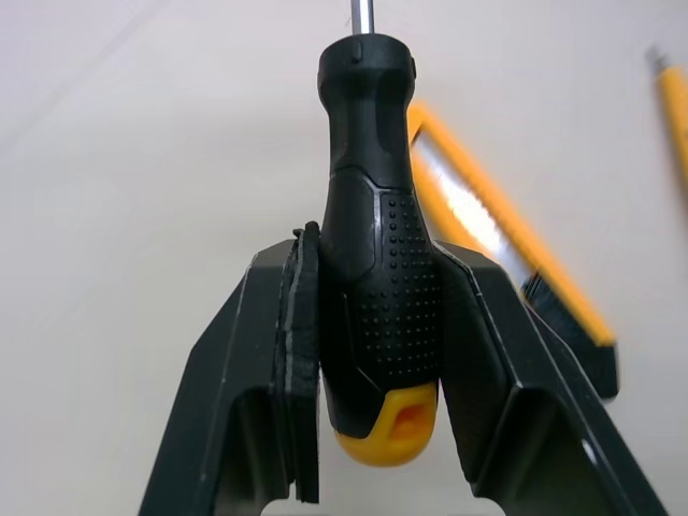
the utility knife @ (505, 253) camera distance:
0.171 m
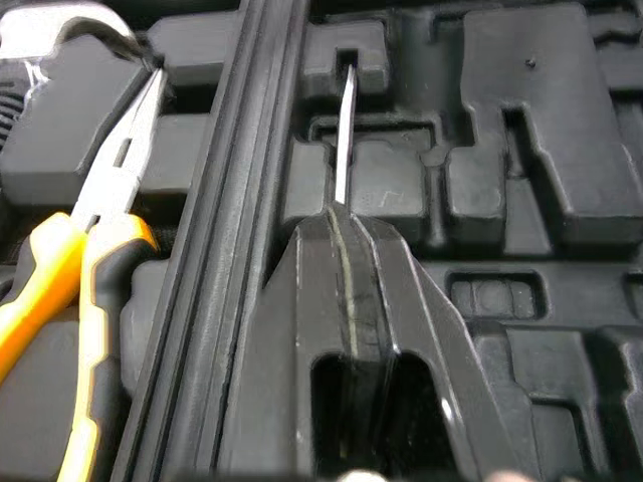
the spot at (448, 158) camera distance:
0.117 m
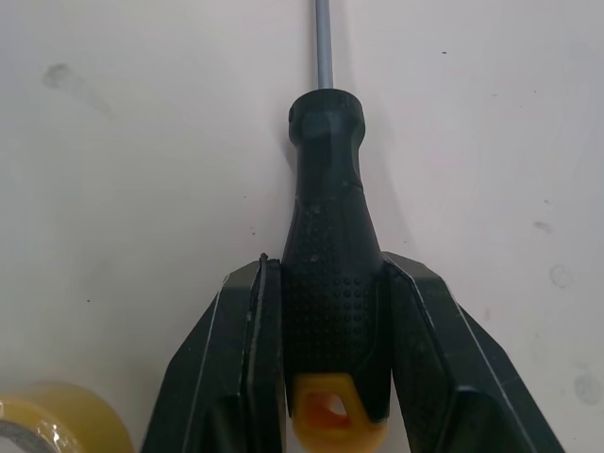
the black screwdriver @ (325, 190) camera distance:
0.087 m
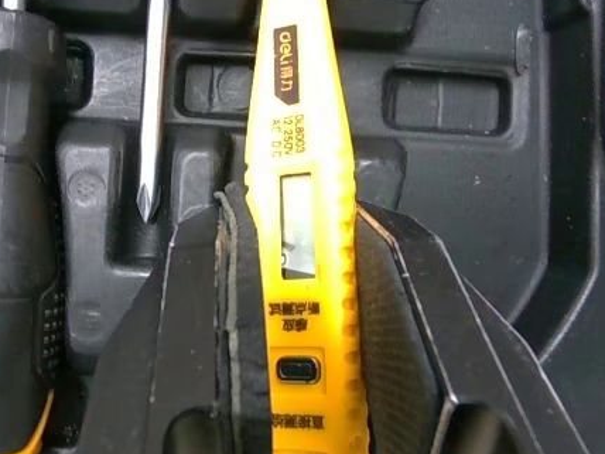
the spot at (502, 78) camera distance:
0.119 m
